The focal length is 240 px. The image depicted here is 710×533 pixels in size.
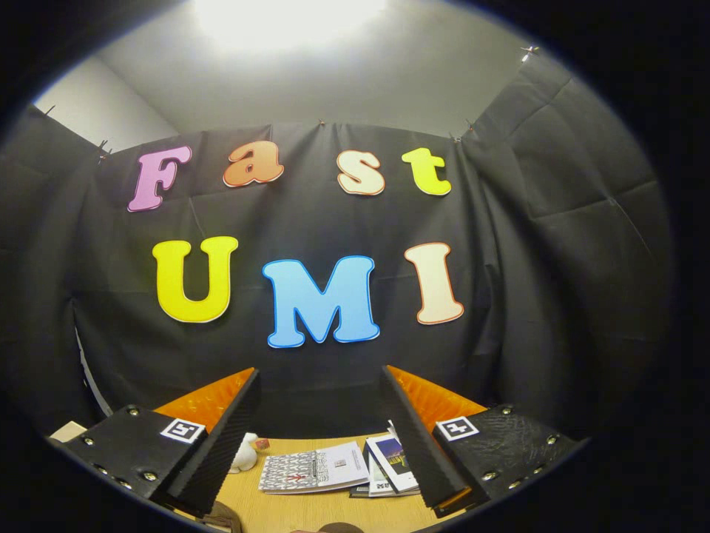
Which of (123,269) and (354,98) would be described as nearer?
(123,269)

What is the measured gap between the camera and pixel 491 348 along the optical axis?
70.5cm

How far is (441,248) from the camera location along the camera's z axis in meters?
0.786

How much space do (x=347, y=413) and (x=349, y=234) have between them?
2.112ft

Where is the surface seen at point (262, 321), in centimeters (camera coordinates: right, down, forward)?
(-26.4, 18.2, 64.2)

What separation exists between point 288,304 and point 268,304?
0.196 ft

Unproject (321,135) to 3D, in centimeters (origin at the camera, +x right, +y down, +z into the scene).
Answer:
(-11.1, -58.0, 80.5)

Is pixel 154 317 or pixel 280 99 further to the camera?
pixel 280 99

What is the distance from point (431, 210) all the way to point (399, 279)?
0.319 meters

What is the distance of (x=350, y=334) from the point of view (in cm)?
67.8

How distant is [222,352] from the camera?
1.963 ft

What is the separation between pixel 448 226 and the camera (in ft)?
2.680

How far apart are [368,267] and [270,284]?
11.70 inches

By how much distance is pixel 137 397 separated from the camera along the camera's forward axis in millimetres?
476

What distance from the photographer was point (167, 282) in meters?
0.599

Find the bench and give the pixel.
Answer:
(299, 511)

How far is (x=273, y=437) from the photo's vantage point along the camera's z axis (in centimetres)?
54.9

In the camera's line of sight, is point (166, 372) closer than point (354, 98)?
Yes
